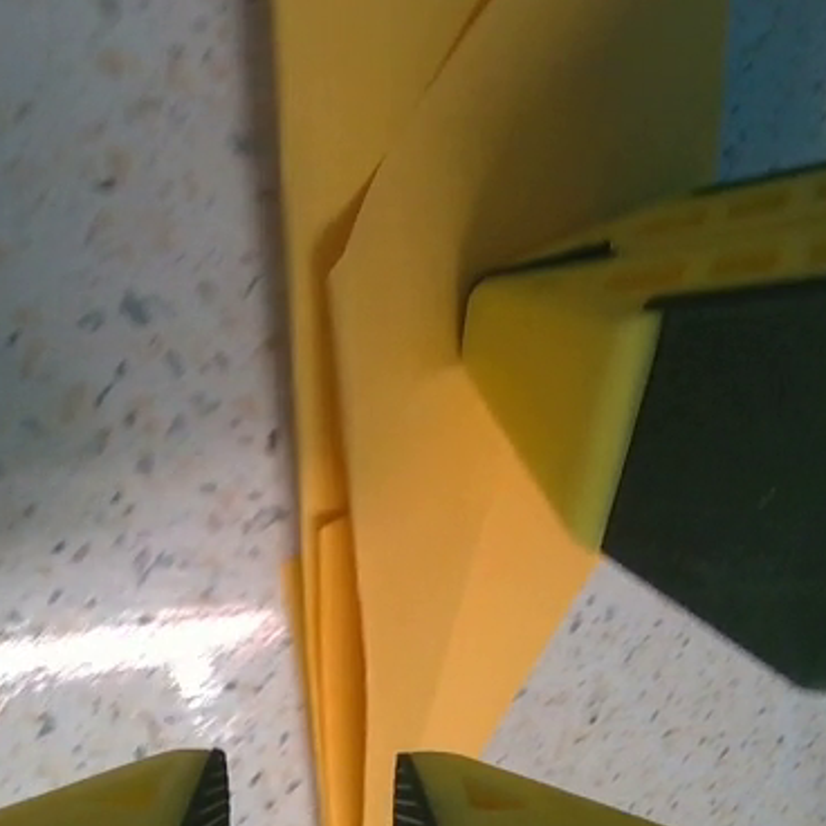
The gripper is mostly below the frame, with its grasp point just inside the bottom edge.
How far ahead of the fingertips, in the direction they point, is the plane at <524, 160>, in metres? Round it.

0.08 metres

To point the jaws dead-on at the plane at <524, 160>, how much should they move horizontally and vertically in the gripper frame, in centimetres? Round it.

right 3 centimetres, up 5 centimetres

